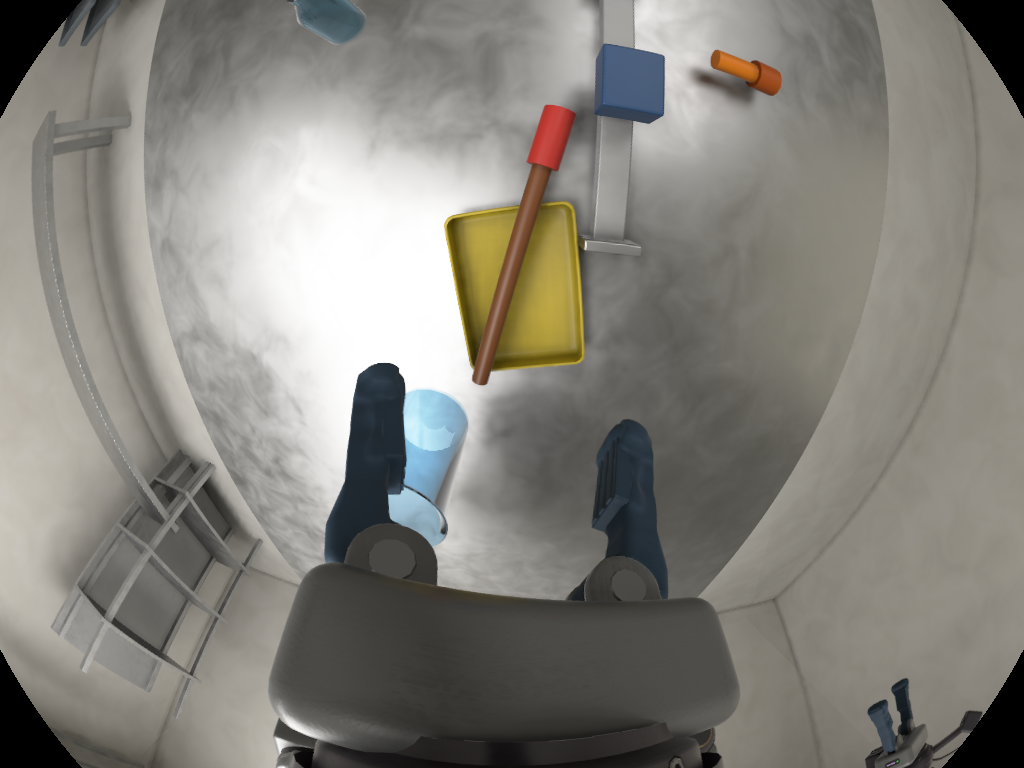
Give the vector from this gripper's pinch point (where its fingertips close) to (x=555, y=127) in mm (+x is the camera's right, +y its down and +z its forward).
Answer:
(33, -199, 83)

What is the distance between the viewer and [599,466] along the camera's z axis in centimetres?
12.1

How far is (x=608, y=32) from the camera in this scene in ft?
0.565

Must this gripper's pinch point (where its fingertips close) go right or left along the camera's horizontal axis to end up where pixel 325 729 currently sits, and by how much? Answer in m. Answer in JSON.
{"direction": "left", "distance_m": 0.020}

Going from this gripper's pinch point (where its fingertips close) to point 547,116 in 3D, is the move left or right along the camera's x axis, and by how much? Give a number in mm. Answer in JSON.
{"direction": "right", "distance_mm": 28}

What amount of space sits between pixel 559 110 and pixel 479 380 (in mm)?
241

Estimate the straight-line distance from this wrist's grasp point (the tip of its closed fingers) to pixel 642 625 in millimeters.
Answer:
87

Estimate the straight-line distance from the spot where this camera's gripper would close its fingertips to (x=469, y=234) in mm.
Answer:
222

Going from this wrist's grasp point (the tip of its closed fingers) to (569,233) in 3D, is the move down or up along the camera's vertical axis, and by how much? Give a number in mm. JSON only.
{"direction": "up", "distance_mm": 143}

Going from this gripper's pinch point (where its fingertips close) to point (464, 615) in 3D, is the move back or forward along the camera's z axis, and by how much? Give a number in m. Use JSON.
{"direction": "back", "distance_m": 0.083}

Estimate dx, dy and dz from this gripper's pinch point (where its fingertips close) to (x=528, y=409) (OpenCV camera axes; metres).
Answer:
(0.020, 0.016, 0.258)

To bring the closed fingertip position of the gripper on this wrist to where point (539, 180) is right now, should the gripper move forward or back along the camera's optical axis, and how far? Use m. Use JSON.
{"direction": "forward", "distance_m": 0.109}

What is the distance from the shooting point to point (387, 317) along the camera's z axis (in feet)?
1.097

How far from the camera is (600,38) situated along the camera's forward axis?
0.183 metres

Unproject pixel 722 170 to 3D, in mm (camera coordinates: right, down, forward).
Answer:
(195, -198, 238)

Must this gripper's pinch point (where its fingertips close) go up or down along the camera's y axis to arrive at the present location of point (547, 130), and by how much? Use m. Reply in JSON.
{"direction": "up", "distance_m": 0.198}

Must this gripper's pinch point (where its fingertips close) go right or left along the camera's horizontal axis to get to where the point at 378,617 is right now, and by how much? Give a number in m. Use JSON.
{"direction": "left", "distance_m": 0.016}

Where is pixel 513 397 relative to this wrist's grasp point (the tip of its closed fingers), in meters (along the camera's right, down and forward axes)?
(0.003, 0.003, 0.251)
